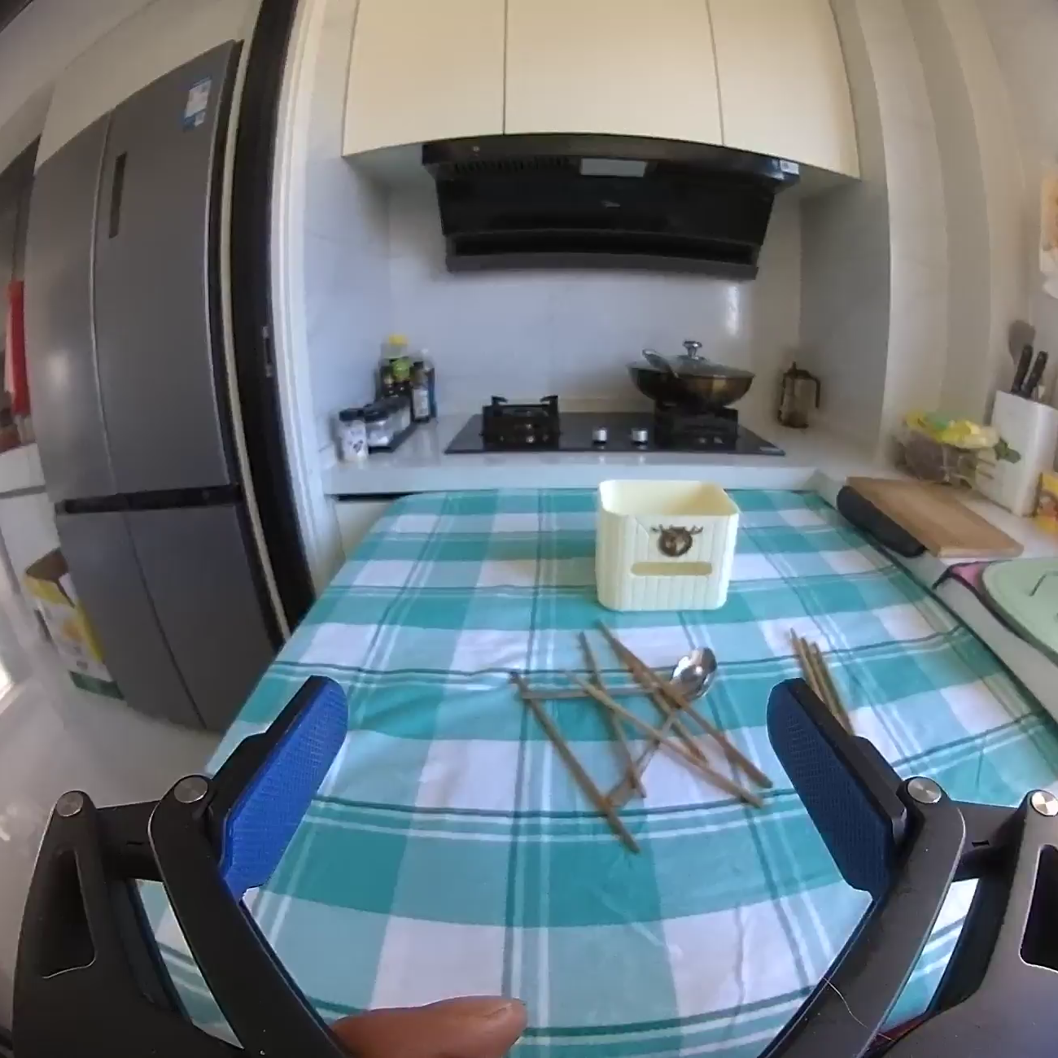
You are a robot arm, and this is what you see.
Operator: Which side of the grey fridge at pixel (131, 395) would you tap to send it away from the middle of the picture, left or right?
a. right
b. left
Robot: a. right
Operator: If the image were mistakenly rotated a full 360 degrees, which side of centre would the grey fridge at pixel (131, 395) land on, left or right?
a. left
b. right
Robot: a. left
